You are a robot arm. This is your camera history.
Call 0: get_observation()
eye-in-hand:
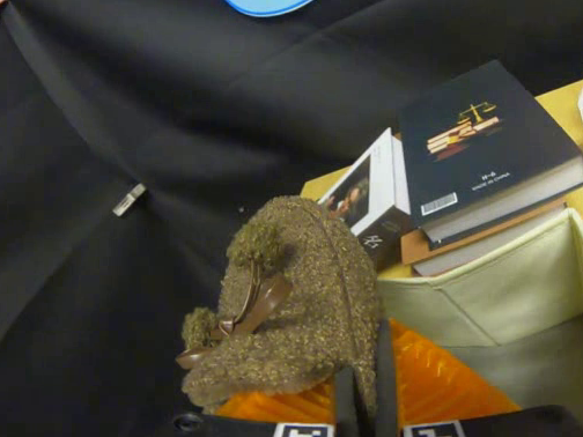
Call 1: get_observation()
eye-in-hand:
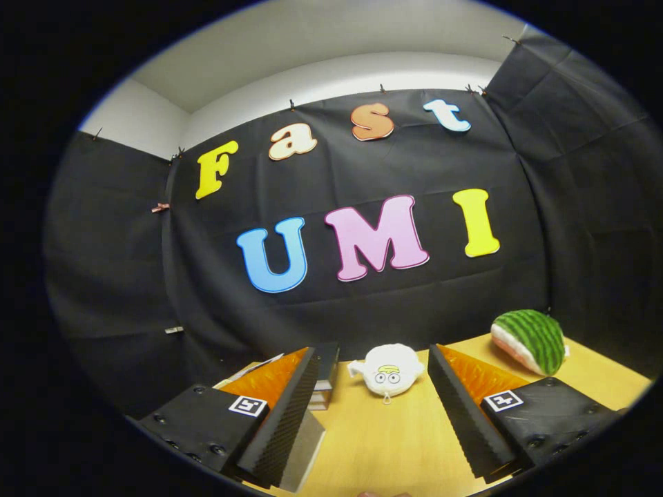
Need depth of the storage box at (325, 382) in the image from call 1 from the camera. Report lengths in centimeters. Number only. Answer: 41.4
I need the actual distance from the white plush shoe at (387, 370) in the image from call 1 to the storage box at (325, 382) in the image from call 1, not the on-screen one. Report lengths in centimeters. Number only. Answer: 14.3
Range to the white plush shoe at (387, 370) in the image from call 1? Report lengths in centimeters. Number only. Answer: 42.9
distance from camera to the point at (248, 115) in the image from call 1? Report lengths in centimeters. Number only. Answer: 103.8
